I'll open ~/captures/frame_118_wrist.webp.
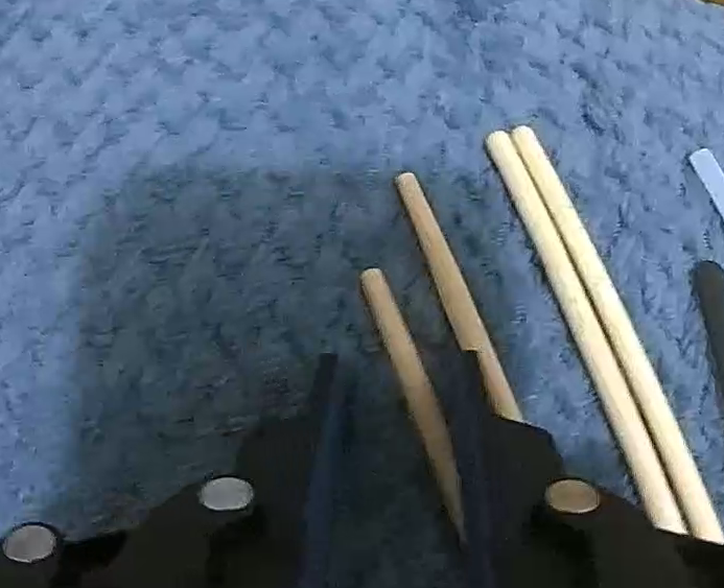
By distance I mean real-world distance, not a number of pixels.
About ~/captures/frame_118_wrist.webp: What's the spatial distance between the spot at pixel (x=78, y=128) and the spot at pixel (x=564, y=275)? 12.5 cm
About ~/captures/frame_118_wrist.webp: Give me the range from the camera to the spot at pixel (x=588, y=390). 13.3 cm
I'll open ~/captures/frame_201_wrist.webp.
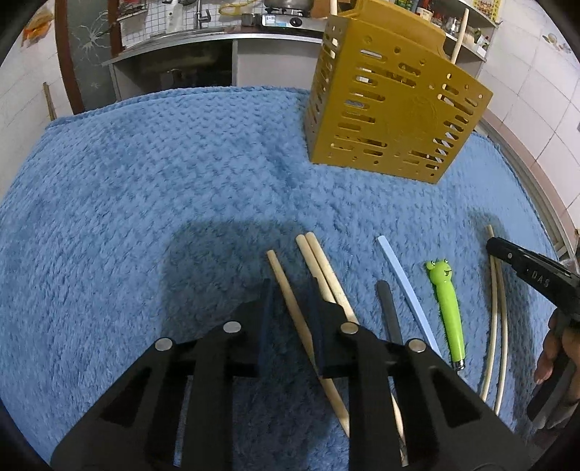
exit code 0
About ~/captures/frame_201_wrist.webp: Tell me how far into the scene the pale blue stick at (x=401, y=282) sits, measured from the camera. 13.7 cm
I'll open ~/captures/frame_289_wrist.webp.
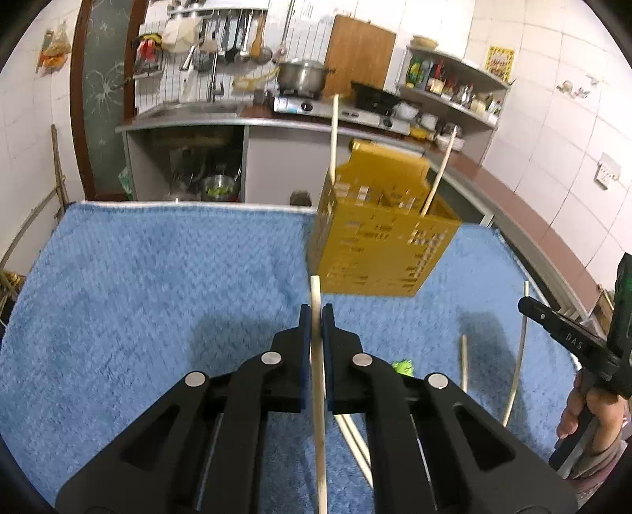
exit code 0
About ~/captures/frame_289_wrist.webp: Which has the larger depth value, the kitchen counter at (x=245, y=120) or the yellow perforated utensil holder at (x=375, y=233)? the kitchen counter
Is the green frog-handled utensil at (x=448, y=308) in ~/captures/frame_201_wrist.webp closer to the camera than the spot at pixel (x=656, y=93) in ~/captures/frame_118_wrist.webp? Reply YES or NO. YES
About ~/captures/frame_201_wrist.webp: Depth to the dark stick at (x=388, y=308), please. 12.8 cm
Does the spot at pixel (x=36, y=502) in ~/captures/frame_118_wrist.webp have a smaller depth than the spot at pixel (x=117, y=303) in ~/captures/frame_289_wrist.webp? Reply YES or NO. YES
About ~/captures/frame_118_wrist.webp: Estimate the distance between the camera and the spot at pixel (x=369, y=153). 15.4 cm
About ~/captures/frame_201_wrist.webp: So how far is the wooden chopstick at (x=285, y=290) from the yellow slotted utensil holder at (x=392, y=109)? 15.4 cm
